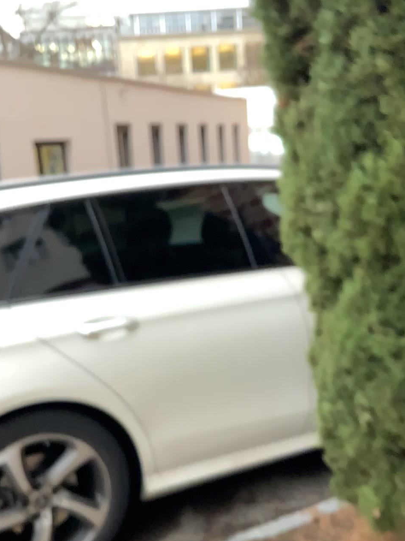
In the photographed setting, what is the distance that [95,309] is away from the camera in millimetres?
2565

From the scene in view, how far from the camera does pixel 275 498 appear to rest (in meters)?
2.99

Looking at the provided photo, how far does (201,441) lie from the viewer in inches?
108

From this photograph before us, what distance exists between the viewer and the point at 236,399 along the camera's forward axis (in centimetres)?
277

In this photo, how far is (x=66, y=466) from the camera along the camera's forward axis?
2.52 m

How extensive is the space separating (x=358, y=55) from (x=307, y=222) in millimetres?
535

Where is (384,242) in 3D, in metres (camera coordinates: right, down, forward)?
(0.46, -0.07, 1.75)

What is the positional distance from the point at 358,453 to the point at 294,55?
120cm

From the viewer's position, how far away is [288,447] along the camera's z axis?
9.48 ft

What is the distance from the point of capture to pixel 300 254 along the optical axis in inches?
82.7

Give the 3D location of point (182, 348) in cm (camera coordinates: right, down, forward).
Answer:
(-8, 29, 264)

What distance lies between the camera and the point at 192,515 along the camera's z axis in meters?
2.96

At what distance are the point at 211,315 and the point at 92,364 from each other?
1.65ft

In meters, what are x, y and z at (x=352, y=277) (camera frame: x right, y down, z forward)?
(0.41, 0.02, 1.91)

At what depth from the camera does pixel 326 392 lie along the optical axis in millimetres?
2143
